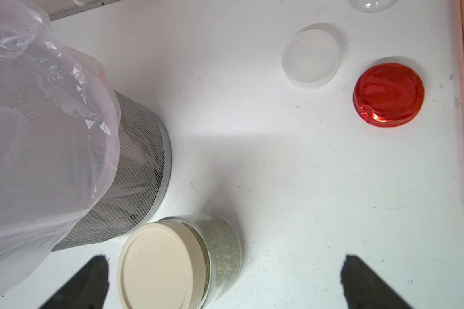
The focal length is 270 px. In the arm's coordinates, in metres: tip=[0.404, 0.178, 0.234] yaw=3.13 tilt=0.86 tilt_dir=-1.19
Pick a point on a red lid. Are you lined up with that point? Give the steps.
Red lid: at (390, 87)
Spot straight below the gripper: (307, 230)
Error right in the picture ≈ 0.095 m
Error up in the picture ≈ 0.134 m
Picture right, in the arm's axes = (cos(yaw), sin(yaw)) = (cos(3.13), sin(3.13)) = (-1.000, 0.012)
Picture up, in the arm's axes = (-sin(yaw), cos(yaw)) = (-0.012, -1.000)
Move = error right × picture right + error up × picture up = 0.095 × (-1.000, 0.012) + 0.134 × (-0.012, -1.000) = (-0.097, -0.133) m
New position = tip + move = (0.404, 0.178) + (-0.097, -0.133) = (0.307, 0.045) m
Length of the move = √((-0.097)² + (-0.133)²) = 0.165 m
Lined up (within 0.02 m)? 0.165 ≥ 0.02, so no
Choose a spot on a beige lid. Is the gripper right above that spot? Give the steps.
Beige lid: at (161, 267)
Spot straight below the gripper: (307, 230)
Error right in the picture ≈ -0.107 m
Error up in the picture ≈ -0.024 m
Picture right, in the arm's axes = (cos(yaw), sin(yaw)) = (cos(3.13), sin(3.13)) = (-1.000, 0.012)
Picture up, in the arm's axes = (-sin(yaw), cos(yaw)) = (-0.012, -1.000)
Move = error right × picture right + error up × picture up = -0.107 × (-1.000, 0.012) + (-0.024) × (-0.012, -1.000) = (0.107, 0.023) m
New position = tip + move = (0.404, 0.178) + (0.107, 0.023) = (0.511, 0.201) m
Length of the move = √(0.107² + 0.023²) = 0.109 m
Lined up (within 0.02 m)? 0.109 ≥ 0.02, so no
